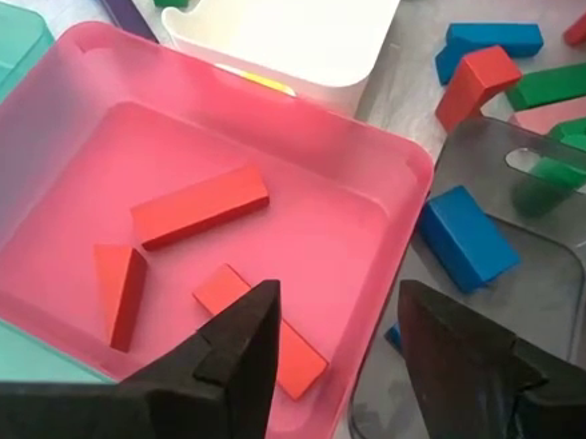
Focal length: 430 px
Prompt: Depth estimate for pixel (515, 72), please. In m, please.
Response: 0.291m

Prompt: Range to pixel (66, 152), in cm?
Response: 31.8cm

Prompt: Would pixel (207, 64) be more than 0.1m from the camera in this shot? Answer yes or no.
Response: Yes

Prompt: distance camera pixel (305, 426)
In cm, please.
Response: 25.1cm

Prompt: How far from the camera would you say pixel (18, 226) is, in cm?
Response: 29.7cm

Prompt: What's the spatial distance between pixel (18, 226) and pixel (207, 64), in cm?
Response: 17.3cm

